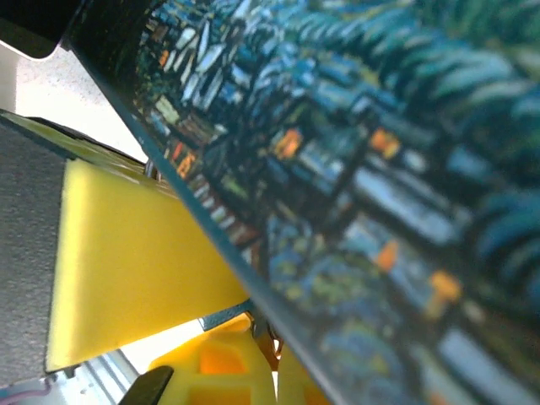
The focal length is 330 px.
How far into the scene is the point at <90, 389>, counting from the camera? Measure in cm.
approximately 37.2 cm

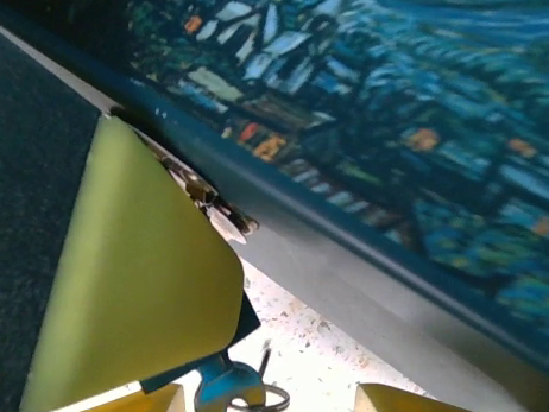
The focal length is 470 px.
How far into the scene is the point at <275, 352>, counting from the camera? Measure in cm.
approximately 16.8 cm

